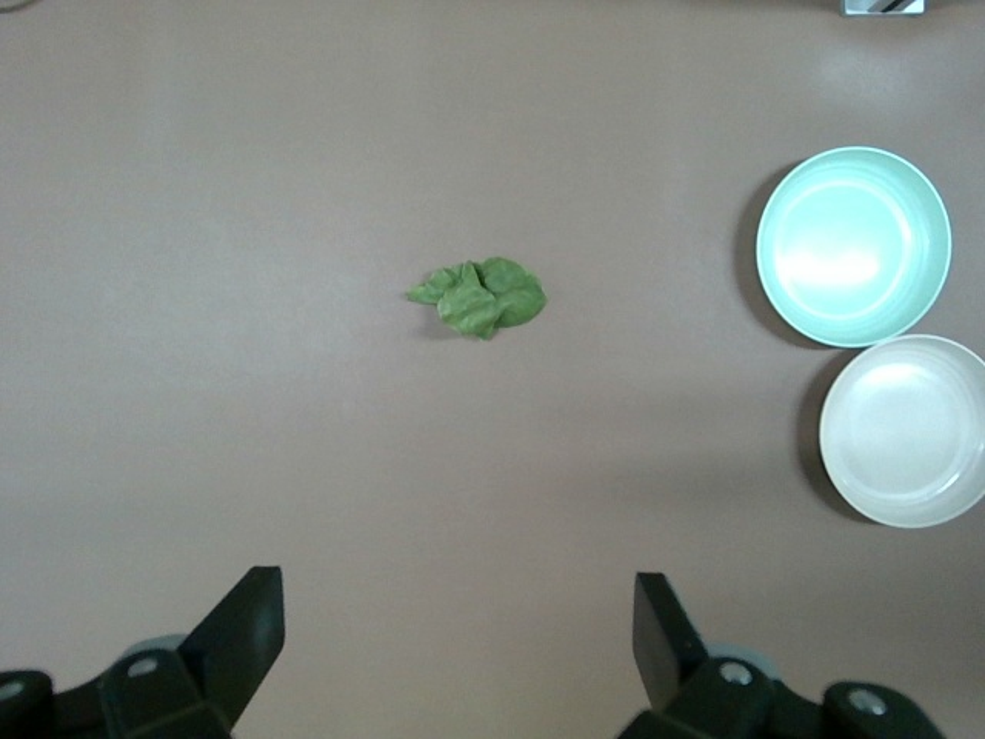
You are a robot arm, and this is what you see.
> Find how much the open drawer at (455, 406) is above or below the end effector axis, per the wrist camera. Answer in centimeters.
not found
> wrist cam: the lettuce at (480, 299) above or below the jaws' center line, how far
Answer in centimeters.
9.9 cm up
